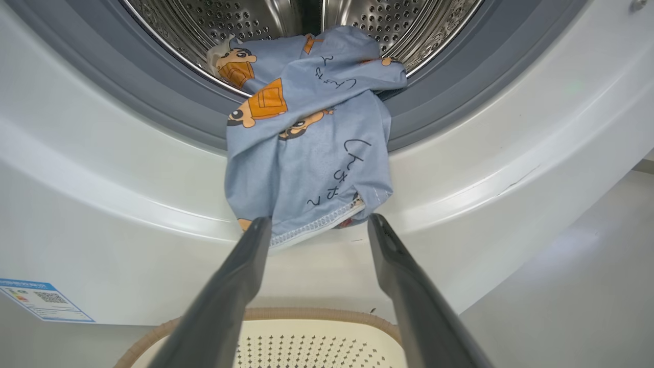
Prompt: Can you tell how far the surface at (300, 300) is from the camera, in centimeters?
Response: That's 24 centimeters.

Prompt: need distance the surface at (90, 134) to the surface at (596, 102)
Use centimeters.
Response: roughly 34 centimeters

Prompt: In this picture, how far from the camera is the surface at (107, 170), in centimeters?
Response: Close to 17 centimeters.

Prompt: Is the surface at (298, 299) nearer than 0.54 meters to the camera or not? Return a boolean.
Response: true

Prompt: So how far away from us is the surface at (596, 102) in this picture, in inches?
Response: Close to 6 inches.

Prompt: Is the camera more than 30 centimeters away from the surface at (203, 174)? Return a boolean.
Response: false

